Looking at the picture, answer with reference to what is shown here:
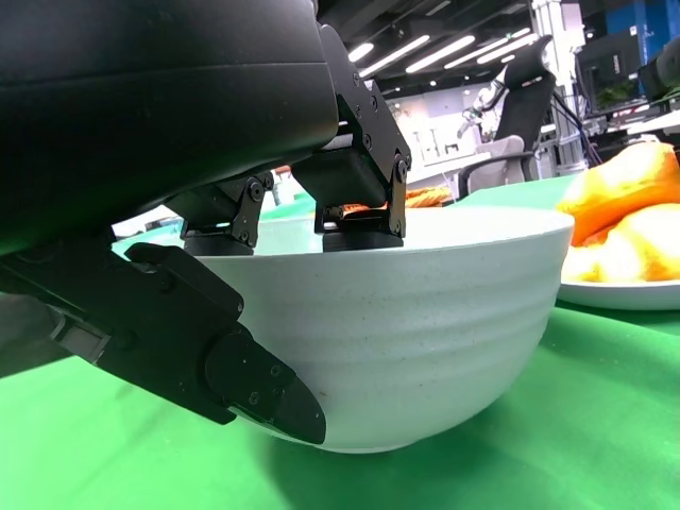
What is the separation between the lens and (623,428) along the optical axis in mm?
166

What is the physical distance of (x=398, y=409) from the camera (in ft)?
0.366

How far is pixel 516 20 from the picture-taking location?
16.800 feet

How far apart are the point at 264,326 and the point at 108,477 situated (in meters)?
0.195

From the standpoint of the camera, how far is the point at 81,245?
6.1cm

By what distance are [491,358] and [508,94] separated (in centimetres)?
233.3

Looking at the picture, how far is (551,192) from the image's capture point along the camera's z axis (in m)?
0.666

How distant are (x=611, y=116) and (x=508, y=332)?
11.445 feet

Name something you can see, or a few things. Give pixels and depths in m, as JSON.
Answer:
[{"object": "outer wall", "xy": [424, 318], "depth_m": 0.102}]

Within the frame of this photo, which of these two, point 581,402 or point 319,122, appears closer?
point 319,122

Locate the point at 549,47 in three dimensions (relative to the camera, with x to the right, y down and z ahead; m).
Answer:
(1.011, -1.043, 2.056)

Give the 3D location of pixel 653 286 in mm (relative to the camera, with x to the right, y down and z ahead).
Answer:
(170, 17, 229)

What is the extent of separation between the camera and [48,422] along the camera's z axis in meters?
0.321

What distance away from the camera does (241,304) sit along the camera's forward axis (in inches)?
3.36

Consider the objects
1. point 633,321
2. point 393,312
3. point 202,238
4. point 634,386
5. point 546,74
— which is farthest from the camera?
point 546,74

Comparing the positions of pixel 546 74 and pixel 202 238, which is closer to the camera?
pixel 202 238

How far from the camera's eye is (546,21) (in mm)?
2154

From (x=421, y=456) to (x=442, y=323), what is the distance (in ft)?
0.354
